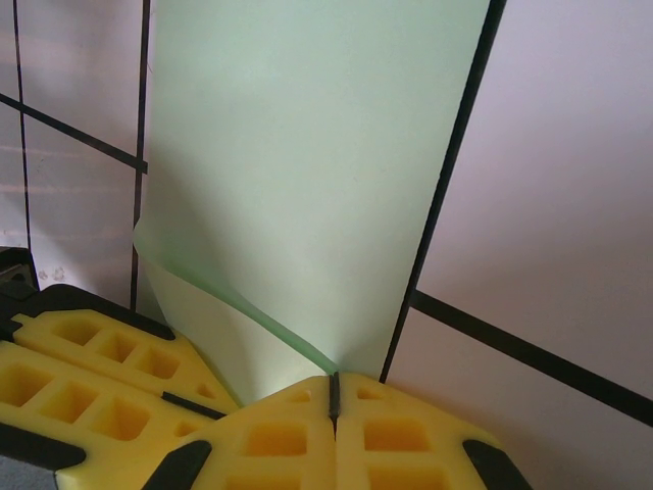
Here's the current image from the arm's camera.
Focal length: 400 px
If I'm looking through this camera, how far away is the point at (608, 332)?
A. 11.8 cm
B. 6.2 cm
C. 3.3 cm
B
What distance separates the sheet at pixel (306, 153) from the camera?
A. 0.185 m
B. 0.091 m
B
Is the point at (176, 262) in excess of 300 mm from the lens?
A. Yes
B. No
B
